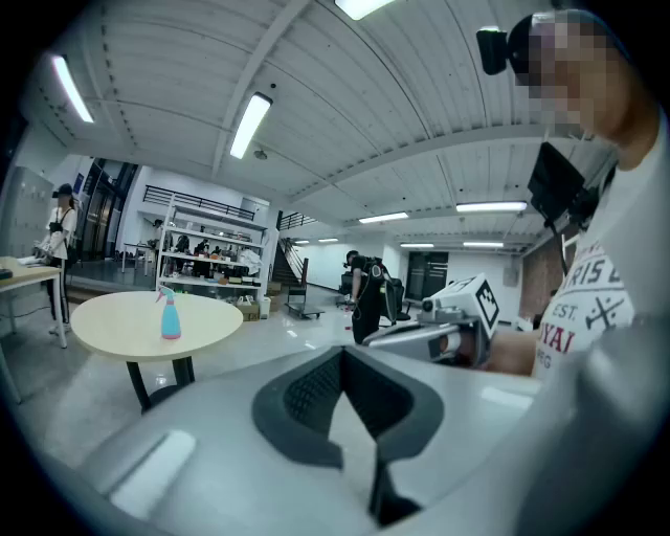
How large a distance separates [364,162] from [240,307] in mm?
3238

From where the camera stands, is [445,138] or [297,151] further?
[297,151]

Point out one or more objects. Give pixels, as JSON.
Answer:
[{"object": "bottle", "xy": [171, 315]}]

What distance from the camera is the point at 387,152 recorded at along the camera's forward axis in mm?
1941

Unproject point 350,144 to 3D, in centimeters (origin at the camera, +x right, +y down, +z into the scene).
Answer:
(16.6, -178.1, 191.6)

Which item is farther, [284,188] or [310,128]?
[284,188]

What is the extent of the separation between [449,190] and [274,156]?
126.45 inches

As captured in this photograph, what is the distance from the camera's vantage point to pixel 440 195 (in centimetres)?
273.4

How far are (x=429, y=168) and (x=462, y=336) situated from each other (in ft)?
9.431

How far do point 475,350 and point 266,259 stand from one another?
3737mm

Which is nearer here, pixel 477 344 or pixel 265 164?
pixel 477 344

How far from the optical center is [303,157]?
227.8 cm

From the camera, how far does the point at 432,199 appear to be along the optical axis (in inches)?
116.35

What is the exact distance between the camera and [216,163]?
6.875ft

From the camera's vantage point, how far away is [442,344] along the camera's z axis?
0.142m

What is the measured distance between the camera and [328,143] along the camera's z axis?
6.367 feet

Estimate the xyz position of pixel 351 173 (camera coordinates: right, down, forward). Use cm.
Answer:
(21.4, -163.0, 243.2)

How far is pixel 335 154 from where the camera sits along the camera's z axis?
2.155m
